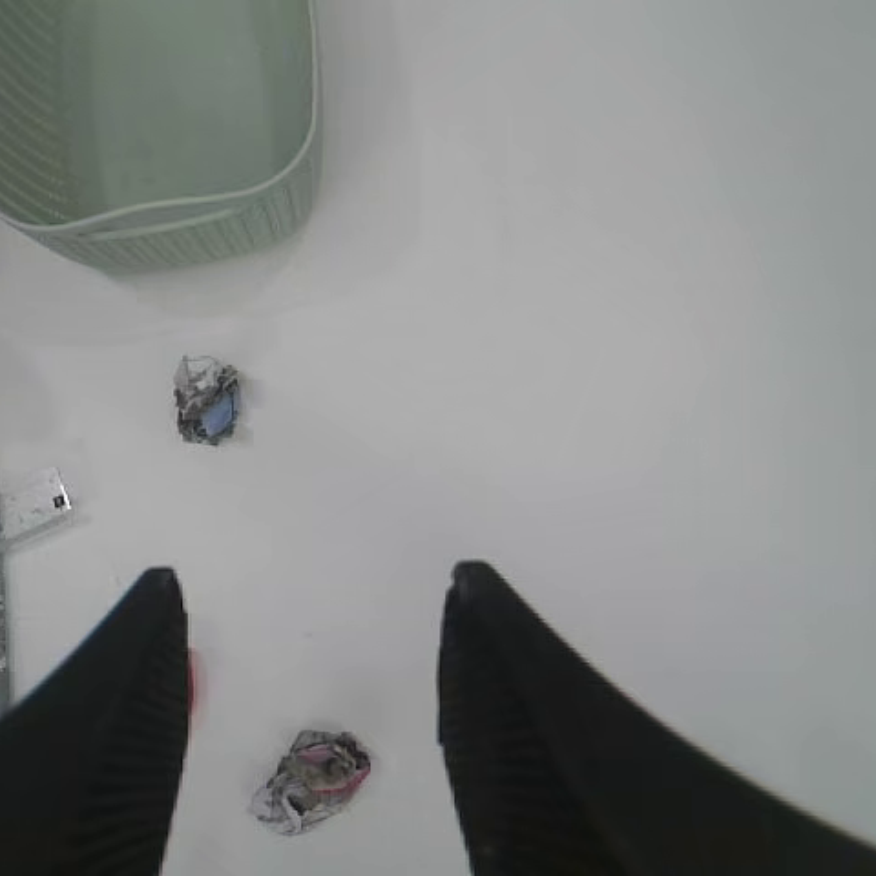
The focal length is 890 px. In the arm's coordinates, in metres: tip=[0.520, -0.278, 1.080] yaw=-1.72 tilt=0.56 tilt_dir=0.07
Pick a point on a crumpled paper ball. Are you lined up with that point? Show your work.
Crumpled paper ball: at (312, 783)
Going straight down, the gripper lands at: (384, 532)
Gap right in the picture ~ -0.031 m
Gap up in the picture ~ -0.102 m
Picture right, in the arm's axes = (cos(yaw), sin(yaw)) = (cos(-1.72), sin(-1.72)) = (-0.149, -0.989)
Picture up, in the arm's axes = (-sin(yaw), cos(yaw)) = (0.989, -0.149)
Move = gap right * picture right + gap up * picture up = -0.031 * (-0.149, -0.989) + (-0.102) * (0.989, -0.149) = (-0.096, 0.046) m
New position = tip + move = (0.520, -0.278) + (-0.096, 0.046) = (0.424, -0.232) m
Length of the move = sqrt((-0.096)**2 + 0.046**2) = 0.106 m
Lined up (within 0.02 m)? 0.106 >= 0.02, so no
